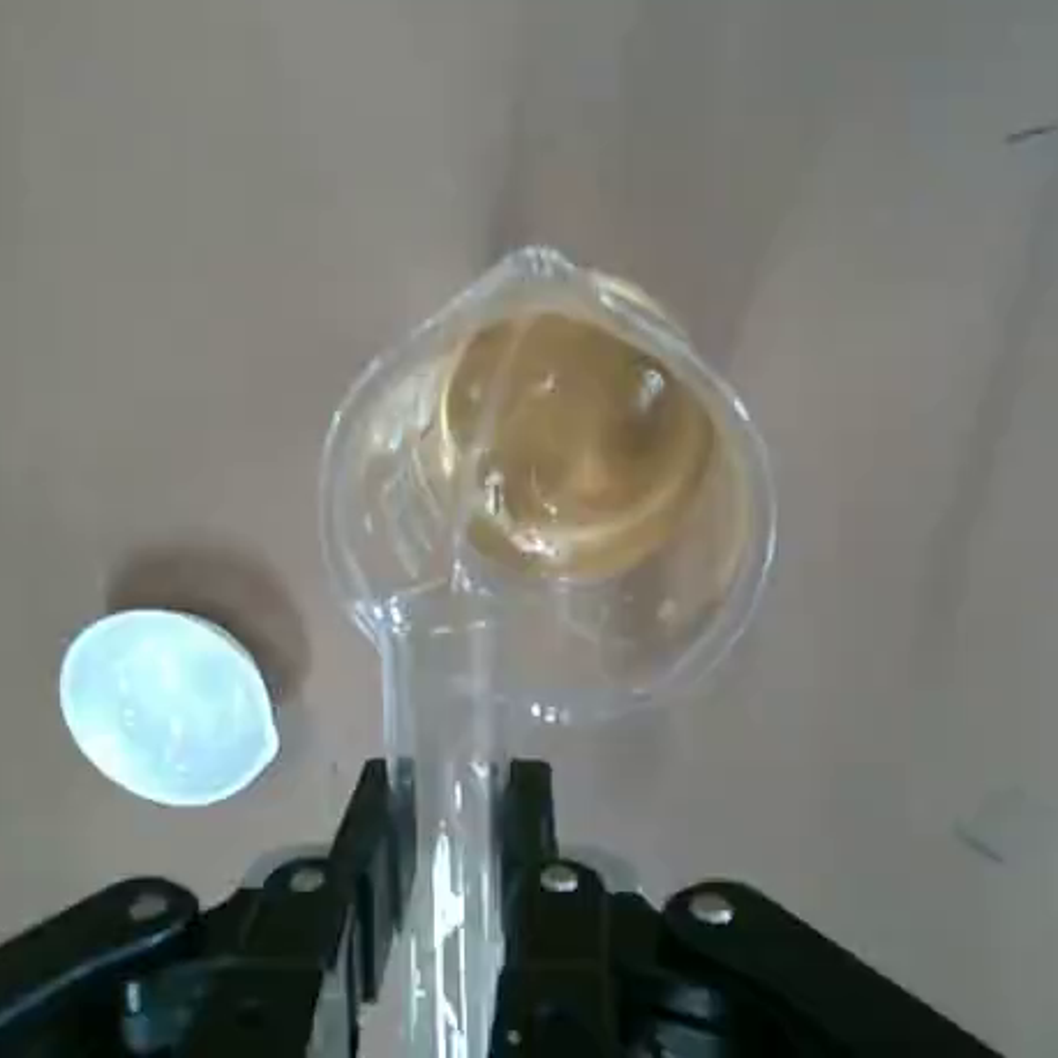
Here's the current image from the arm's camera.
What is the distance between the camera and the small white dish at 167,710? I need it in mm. 272 millimeters
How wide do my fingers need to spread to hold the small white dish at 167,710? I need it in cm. 6.7 centimeters
